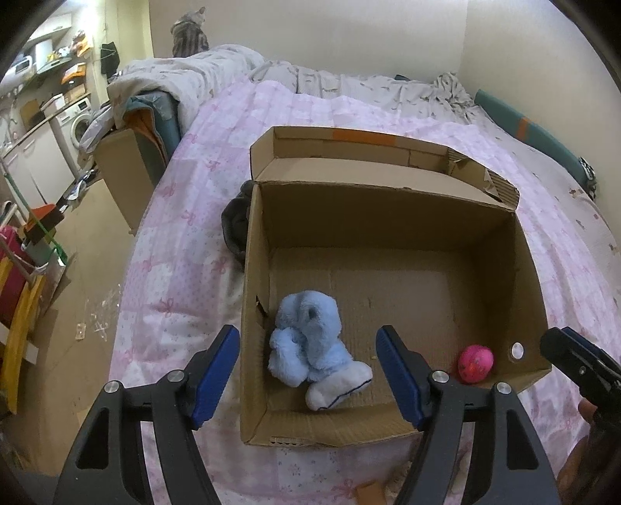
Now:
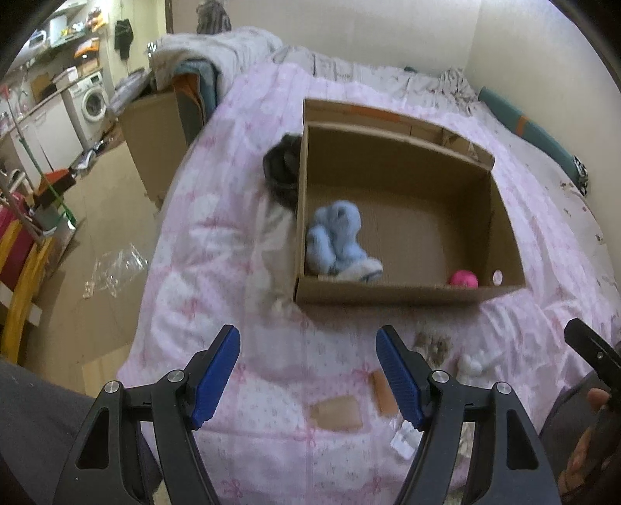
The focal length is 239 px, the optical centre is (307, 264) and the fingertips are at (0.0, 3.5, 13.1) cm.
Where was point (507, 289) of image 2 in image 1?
[529, 372]
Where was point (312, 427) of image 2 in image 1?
out of view
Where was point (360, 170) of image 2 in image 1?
[343, 229]
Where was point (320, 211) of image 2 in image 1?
[288, 301]
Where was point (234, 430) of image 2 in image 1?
out of view
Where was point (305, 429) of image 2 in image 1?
out of view
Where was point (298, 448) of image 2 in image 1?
out of view
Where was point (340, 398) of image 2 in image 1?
out of view
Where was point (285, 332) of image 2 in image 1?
[252, 451]
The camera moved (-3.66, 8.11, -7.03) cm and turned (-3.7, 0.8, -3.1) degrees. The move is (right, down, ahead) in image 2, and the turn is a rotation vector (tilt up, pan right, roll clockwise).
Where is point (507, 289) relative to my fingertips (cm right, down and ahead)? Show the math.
Same point in image 1: (529, 372)
Lens distortion: too large to triangulate
Depth by eye ~ 20.6 cm
Right of the camera ~ 23.2 cm
Down from the camera ~ 2.9 cm
Offset = (right, down, depth) - fingertips = (23.2, 2.9, 20.6) - (0.0, 3.5, 13.1) = (23.2, -0.6, 7.5) cm
Would the fingertips close on that exact spot? no
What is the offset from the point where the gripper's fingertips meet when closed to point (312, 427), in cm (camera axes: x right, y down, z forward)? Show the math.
Same point in image 1: out of view, so can't triangulate
Depth by eye ~ 18.2 cm
Right of the camera ~ 0.4 cm
Down from the camera ~ 14.9 cm
Offset = (right, down, depth) - fingertips = (0.4, 14.9, 18.2) - (0.0, 3.5, 13.1) = (0.4, 11.4, 5.1) cm
Would the fingertips close on that exact spot? no
